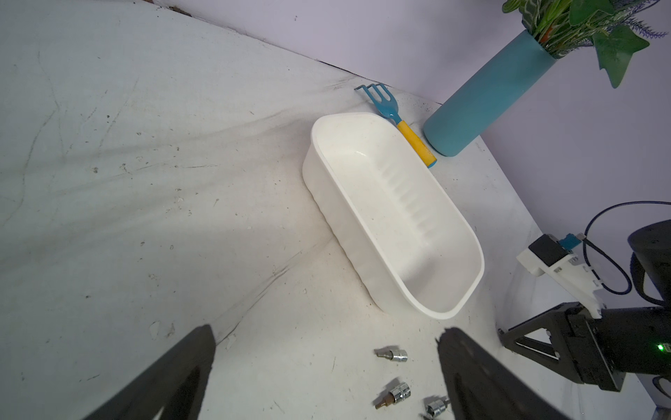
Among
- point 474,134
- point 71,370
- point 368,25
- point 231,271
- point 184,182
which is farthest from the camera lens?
point 474,134

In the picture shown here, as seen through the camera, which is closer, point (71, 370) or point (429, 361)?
point (71, 370)

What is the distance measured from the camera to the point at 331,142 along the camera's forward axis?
33.0 cm

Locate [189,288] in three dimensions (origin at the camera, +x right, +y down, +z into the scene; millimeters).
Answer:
(-118, 64, 198)

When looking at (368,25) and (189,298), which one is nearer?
(189,298)

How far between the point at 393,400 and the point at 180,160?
0.307 meters

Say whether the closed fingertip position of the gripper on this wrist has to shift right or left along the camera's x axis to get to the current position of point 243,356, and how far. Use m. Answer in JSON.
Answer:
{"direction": "left", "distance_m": 0.070}

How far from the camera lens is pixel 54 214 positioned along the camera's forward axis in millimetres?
182

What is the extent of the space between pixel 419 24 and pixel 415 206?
1.165ft

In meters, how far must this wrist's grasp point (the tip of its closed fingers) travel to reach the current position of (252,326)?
0.137

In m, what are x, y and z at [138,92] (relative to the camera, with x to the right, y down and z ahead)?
(-0.214, -0.120, 0.263)

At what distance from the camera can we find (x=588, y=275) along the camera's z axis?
27.2 centimetres

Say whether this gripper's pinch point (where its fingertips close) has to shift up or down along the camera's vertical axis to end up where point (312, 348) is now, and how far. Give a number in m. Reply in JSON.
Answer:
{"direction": "down", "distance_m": 0.072}

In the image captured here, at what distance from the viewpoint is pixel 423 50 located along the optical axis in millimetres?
512

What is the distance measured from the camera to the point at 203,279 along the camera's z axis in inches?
8.10

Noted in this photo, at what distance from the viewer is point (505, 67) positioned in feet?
1.290

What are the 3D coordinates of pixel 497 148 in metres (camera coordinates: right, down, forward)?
(0.524, -0.170, 0.737)

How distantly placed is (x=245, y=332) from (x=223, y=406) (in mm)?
46

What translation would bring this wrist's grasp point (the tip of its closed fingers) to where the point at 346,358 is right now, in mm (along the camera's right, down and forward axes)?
(16, 86, 132)

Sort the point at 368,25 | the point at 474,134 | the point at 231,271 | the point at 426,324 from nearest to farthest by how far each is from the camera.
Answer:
the point at 231,271 < the point at 426,324 < the point at 368,25 < the point at 474,134

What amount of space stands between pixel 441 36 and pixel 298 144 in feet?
1.350

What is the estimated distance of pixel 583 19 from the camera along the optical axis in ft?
0.892

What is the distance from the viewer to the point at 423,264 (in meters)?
0.330

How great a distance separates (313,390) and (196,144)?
0.261 m

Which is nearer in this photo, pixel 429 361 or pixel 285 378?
pixel 285 378

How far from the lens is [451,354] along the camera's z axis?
0.090 m

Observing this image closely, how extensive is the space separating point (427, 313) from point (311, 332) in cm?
10.8
